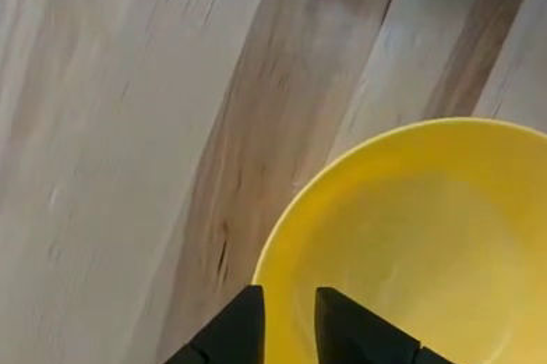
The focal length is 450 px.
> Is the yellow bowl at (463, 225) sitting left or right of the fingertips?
I'm going with right.
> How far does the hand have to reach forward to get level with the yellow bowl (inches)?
Still 2.5 inches.
